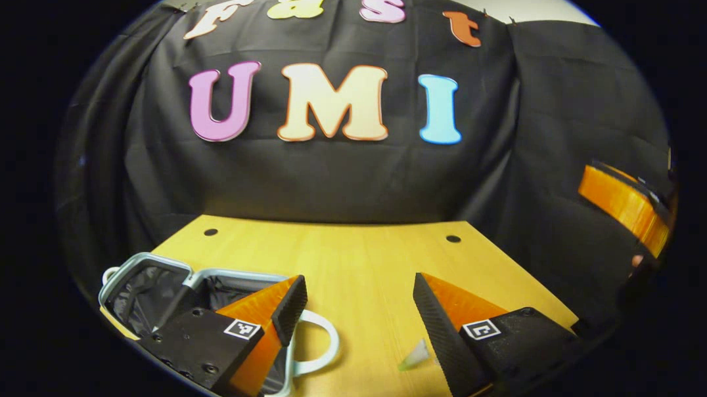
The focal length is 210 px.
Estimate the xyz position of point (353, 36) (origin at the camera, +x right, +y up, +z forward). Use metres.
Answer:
(-0.006, 0.531, 0.434)

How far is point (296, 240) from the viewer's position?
21.74 inches

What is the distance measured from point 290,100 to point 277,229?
0.44m

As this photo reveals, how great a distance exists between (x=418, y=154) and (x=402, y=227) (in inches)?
10.70

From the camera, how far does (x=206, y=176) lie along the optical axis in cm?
63.3

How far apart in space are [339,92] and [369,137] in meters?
0.17

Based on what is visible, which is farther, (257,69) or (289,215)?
(289,215)

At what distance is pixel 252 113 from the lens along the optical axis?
53.8cm

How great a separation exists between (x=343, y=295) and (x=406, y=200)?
0.43m

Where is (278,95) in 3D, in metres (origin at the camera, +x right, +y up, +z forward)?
(-0.221, 0.337, 0.516)

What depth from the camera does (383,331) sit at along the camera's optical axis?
10.80 inches

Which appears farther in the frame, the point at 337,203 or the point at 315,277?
the point at 337,203

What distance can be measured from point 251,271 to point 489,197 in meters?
0.78

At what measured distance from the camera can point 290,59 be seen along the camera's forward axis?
1.525 feet

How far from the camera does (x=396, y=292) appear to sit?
0.37 meters

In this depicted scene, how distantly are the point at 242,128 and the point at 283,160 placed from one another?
7.03 inches

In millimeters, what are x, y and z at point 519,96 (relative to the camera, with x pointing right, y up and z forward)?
(623, 433, 512)

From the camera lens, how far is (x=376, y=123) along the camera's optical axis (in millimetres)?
561

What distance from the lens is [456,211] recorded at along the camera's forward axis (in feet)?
2.32

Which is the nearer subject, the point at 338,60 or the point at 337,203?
the point at 338,60

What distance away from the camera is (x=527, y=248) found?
1.690ft
